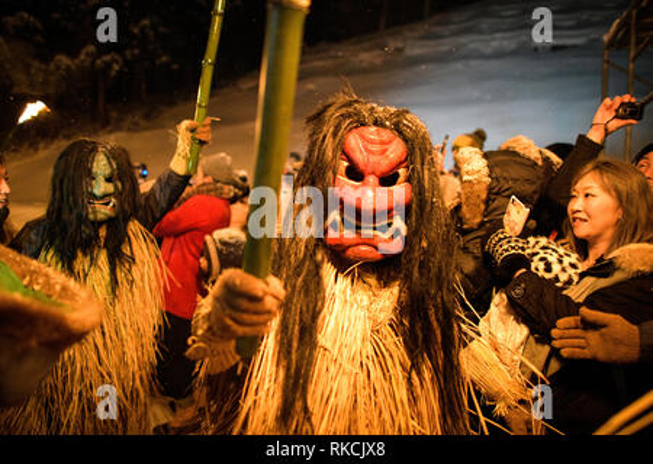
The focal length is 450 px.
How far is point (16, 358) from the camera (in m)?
0.714
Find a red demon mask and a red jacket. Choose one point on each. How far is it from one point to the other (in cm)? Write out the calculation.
Red demon mask: at (369, 196), depth ≈ 101.8 cm
Red jacket: at (187, 248), depth ≈ 181.8 cm
Offset across the image ≈ 67.2 cm
Depth offset = 181.8 - 101.8 = 80.0 cm
Straight-line distance = √(offset across the image² + depth offset²) = √(67.2² + 80.0²) = 104.5 cm
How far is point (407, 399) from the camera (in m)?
1.021
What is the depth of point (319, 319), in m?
1.040
